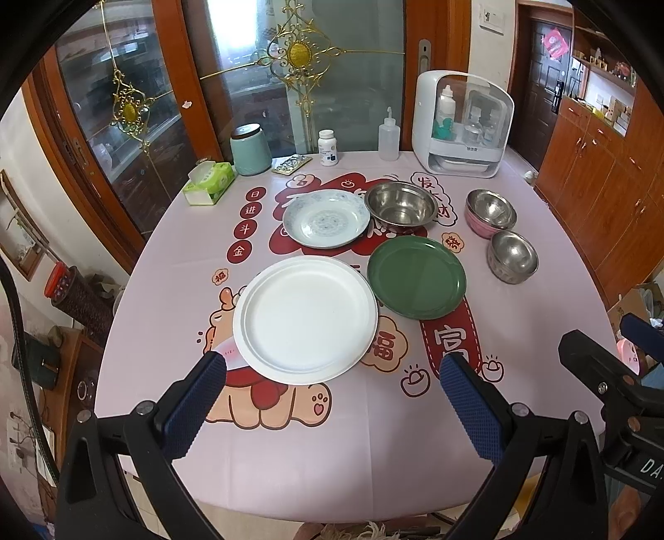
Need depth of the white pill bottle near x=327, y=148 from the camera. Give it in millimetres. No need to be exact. 624 millimeters.
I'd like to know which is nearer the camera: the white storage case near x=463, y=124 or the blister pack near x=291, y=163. The white storage case.
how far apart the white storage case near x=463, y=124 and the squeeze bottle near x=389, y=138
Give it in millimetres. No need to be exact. 216 millimeters.
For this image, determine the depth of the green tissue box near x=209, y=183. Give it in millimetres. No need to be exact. 584 millimeters.
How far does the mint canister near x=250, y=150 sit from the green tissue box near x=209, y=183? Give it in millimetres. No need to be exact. 147 millimeters.
